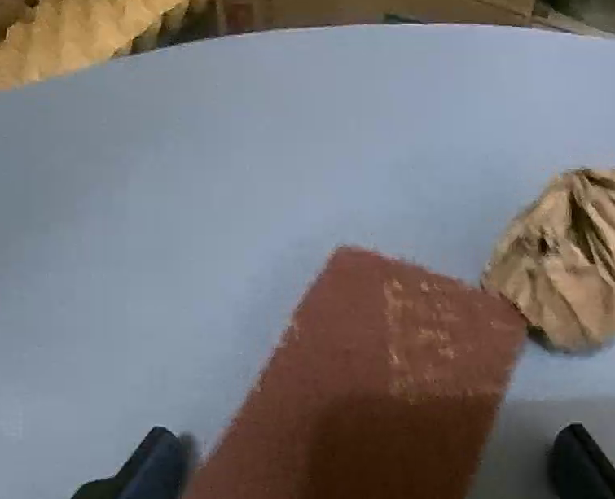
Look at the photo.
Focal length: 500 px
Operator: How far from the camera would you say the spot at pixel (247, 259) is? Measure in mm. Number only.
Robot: 149
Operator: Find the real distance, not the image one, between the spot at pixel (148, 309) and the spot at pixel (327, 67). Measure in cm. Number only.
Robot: 13.6
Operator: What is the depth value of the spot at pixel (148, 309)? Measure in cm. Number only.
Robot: 14.1
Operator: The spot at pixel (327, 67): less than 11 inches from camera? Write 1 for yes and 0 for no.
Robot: 1
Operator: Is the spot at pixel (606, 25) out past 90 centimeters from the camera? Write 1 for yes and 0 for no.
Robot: 0
